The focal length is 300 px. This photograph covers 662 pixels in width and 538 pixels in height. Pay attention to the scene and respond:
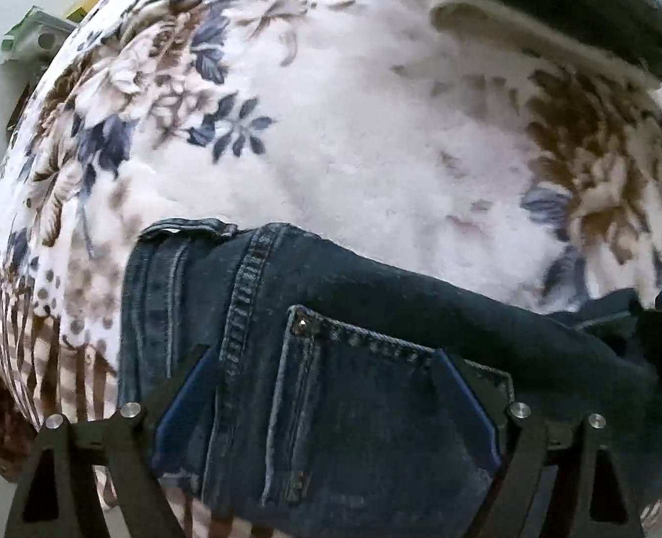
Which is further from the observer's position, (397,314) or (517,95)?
(517,95)

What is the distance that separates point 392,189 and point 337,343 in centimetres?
9.5

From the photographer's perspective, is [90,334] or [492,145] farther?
[90,334]

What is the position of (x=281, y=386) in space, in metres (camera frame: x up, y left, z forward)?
(-0.054, 0.023, 0.129)

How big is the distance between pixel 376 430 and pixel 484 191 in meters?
0.141

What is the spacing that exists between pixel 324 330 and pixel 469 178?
0.388 feet

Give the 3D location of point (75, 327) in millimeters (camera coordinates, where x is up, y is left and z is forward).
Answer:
(-59, 250, 211)

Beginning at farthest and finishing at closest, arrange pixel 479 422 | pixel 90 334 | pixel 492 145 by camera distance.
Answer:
pixel 90 334, pixel 492 145, pixel 479 422

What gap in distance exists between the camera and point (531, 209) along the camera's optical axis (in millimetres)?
152

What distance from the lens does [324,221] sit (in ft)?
0.593

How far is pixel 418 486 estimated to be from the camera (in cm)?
11.4

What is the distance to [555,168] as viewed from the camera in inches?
6.01

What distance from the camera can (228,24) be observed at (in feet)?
0.624

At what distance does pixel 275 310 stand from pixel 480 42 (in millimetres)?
247

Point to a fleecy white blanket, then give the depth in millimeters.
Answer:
(371,136), 172 millimeters

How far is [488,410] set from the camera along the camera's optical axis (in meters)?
0.072

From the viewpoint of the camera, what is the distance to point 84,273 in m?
0.218

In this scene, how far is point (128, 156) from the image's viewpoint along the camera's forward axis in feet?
0.741
